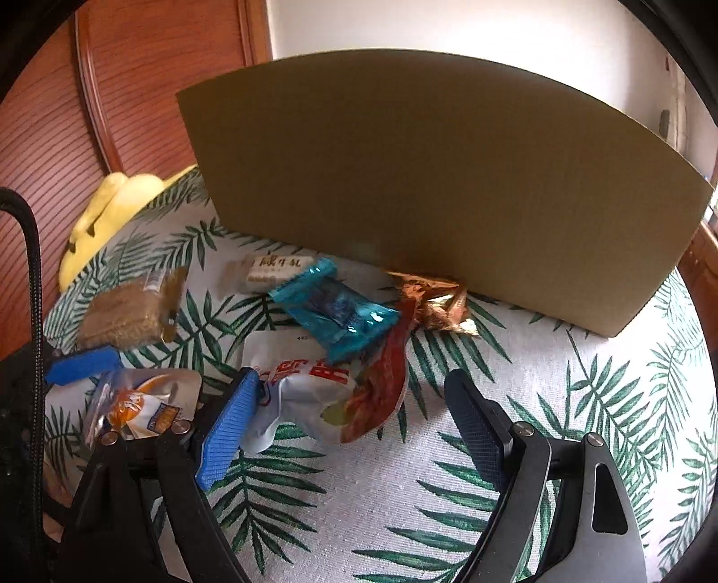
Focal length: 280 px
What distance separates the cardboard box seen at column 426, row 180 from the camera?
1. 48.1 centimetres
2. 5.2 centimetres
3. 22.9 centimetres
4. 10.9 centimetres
4.
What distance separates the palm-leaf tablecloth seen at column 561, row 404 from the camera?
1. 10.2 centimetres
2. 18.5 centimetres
1.
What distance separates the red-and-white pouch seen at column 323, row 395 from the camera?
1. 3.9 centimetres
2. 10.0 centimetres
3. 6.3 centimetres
2.
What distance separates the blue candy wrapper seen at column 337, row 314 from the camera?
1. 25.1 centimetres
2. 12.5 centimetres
2.
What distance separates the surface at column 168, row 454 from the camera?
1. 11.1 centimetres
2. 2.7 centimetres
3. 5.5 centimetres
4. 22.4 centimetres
3.
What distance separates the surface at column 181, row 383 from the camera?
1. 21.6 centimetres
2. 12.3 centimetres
2.
